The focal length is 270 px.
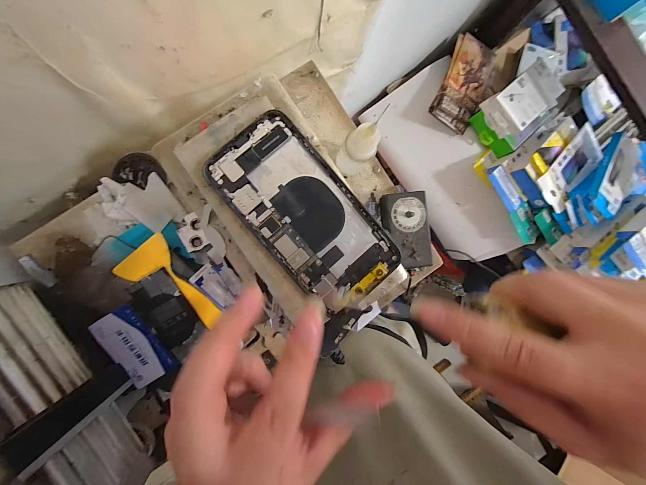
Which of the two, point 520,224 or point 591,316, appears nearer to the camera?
point 591,316

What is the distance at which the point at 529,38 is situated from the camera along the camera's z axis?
856mm

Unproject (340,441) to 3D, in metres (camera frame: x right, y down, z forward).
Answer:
(0.011, 0.121, 0.167)

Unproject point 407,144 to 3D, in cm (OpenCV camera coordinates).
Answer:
(25.4, -29.5, 82.1)

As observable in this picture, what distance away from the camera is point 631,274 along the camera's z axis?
2.181 ft

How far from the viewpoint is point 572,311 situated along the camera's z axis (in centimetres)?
13.2

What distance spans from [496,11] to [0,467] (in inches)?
42.72

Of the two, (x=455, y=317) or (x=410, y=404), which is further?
(x=410, y=404)

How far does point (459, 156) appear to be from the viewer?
800 mm

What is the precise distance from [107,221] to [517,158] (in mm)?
901

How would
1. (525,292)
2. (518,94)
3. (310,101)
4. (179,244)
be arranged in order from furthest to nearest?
1. (518,94)
2. (310,101)
3. (179,244)
4. (525,292)

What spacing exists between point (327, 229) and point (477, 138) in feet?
2.512

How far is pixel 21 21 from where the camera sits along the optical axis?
0.646 ft

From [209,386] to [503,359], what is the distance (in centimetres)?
13.8

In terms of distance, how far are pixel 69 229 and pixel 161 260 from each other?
0.128 metres

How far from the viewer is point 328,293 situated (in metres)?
0.203

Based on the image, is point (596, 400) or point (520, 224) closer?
point (596, 400)

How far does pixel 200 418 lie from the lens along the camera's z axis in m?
0.120

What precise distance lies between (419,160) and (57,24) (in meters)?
0.788

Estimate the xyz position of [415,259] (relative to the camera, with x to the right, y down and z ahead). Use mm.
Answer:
(107, 20, 319)

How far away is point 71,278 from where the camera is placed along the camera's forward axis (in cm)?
28.7

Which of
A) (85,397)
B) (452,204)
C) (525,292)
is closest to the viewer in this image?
(525,292)

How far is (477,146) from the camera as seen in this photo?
78.1cm
